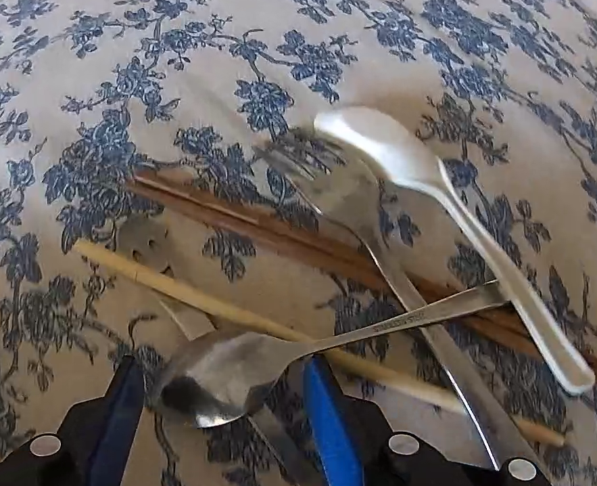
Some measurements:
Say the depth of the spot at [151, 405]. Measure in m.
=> approximately 0.120 meters
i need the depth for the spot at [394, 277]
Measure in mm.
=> approximately 142 millimeters
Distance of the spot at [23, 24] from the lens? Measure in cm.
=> approximately 21.4 centimeters
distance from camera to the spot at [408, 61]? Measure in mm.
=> approximately 202 millimeters
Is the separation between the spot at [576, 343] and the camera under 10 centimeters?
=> no
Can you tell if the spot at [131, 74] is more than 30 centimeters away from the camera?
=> no
